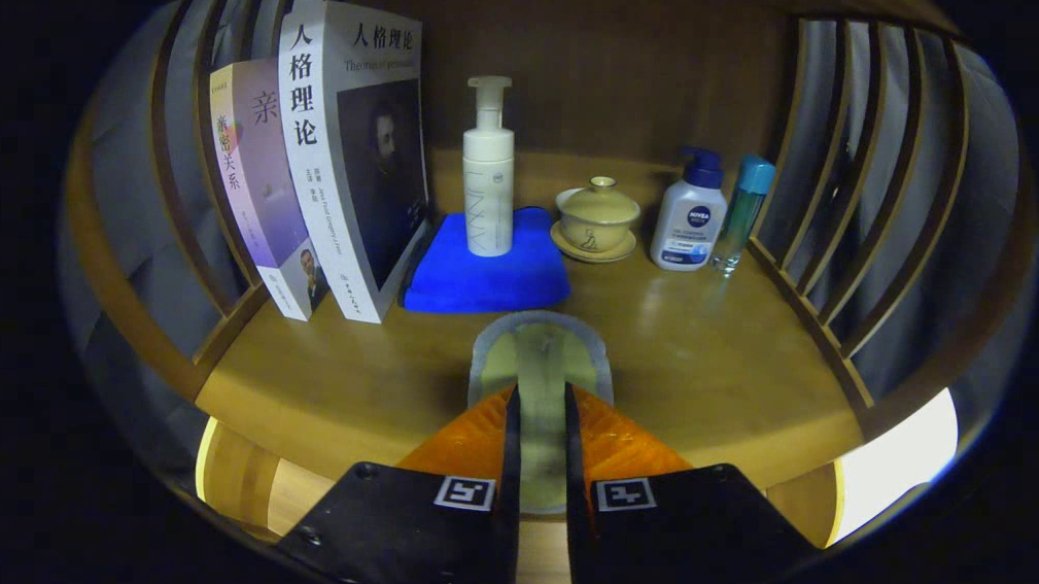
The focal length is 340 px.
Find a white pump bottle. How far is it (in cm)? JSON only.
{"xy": [487, 172], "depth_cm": 25.4}
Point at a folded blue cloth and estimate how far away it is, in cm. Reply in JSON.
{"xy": [487, 281], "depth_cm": 26.2}
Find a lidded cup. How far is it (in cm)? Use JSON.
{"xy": [596, 218], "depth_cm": 28.8}
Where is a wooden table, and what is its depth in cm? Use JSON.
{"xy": [708, 368], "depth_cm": 22.2}
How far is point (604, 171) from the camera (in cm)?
35.8
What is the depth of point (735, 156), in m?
0.337
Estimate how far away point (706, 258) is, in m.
0.318
